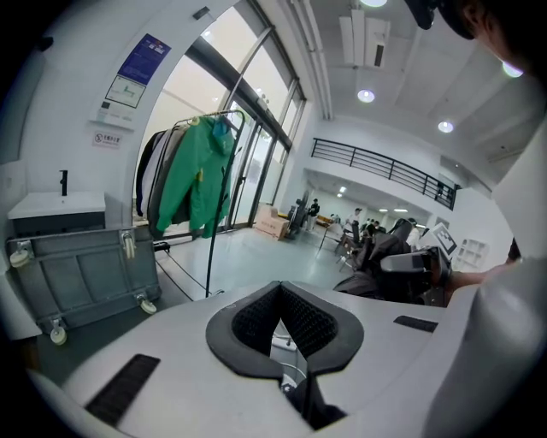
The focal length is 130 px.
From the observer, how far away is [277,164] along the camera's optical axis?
143.57 inches

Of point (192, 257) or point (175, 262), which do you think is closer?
point (175, 262)

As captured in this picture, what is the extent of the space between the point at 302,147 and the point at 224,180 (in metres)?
4.044

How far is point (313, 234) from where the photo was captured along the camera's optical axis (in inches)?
184.37

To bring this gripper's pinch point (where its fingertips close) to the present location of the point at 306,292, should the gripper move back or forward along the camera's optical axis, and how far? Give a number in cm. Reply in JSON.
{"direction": "back", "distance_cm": 2.8}

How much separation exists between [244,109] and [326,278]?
11.365 ft

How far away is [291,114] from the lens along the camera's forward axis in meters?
3.306

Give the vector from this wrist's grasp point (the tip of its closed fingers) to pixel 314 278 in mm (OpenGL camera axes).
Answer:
(634, -956, -1927)

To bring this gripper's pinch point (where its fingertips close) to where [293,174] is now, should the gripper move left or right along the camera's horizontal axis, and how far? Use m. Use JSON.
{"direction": "right", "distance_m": 0.558}

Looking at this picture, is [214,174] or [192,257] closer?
[214,174]

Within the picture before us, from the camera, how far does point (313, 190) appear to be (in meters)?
5.058

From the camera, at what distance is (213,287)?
1.232 meters

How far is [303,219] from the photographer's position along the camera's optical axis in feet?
14.001

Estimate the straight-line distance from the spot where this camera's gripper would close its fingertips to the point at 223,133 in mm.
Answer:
845

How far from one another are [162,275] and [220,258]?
0.815 metres

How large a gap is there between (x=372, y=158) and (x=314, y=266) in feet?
14.755

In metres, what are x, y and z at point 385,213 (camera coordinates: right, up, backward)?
(4.236, 0.218, -4.123)

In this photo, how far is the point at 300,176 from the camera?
15.079 feet

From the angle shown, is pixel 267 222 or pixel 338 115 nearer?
pixel 267 222

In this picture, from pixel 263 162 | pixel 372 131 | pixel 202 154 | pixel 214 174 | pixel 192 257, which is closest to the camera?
pixel 202 154

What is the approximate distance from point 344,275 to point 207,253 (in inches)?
102.94

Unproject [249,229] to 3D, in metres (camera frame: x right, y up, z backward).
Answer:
(-0.702, -0.276, -3.296)

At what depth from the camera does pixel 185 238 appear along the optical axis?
1.791m

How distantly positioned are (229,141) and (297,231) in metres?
3.558

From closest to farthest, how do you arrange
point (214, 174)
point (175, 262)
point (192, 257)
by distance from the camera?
1. point (214, 174)
2. point (175, 262)
3. point (192, 257)

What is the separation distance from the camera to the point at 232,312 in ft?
0.197

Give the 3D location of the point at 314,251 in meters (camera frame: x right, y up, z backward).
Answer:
(0.989, -0.839, -3.255)
